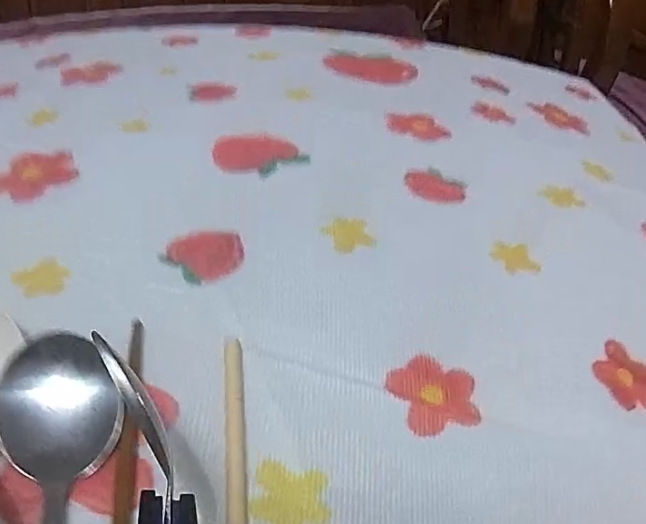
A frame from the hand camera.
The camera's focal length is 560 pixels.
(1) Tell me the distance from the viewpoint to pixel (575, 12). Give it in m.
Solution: Along the camera's viewing axis, pixel (575, 12) is 0.664 metres out.
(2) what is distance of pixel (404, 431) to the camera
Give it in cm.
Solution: The depth of pixel (404, 431) is 17.7 centimetres.
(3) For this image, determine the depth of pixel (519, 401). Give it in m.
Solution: Along the camera's viewing axis, pixel (519, 401) is 0.193 metres out.
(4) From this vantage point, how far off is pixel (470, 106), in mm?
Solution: Pixel (470, 106) is at a depth of 411 millimetres.
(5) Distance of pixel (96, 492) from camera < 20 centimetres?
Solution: Yes.
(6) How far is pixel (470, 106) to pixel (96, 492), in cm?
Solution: Pixel (470, 106) and pixel (96, 492) are 37.4 centimetres apart.
